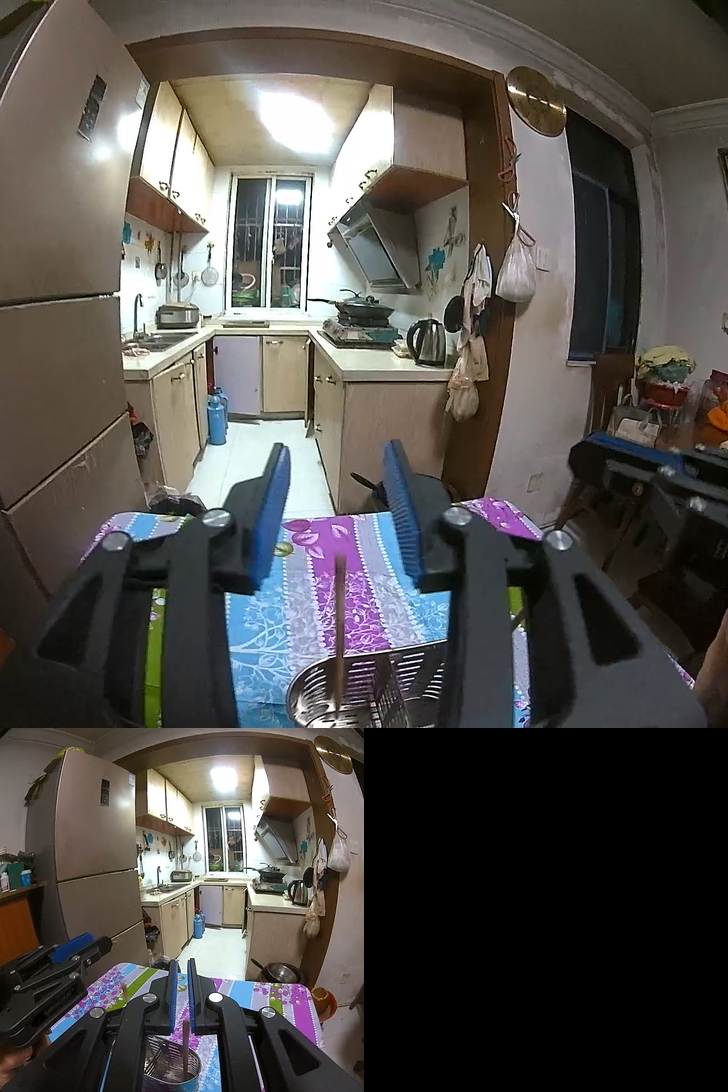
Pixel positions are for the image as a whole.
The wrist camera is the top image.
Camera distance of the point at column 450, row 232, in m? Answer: Roughly 1.599 meters.
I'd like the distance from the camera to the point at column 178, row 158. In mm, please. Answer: About 1604 millimeters from the camera.
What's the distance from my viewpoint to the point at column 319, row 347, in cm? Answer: Around 209.7 centimeters.
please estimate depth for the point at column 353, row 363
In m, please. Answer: Roughly 1.506 meters from the viewpoint.
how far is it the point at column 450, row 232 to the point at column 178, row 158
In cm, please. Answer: Close to 166.2 centimeters.
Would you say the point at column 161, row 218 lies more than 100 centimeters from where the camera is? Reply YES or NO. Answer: YES
